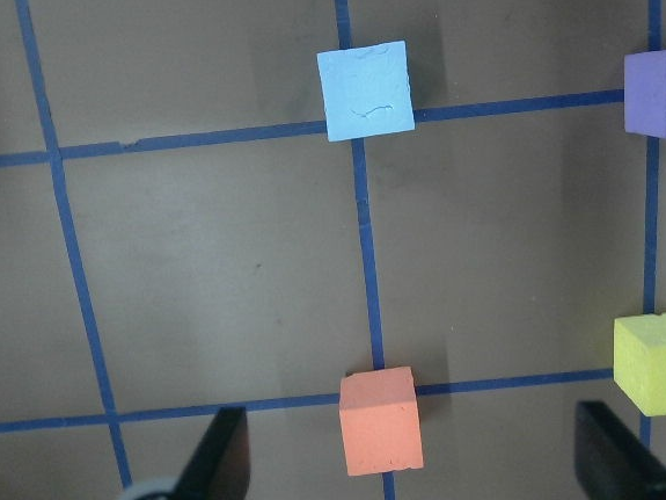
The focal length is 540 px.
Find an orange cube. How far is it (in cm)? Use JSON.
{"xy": [380, 424], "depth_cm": 42.2}
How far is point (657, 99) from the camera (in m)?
0.377
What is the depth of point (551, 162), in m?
0.438
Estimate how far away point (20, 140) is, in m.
0.435
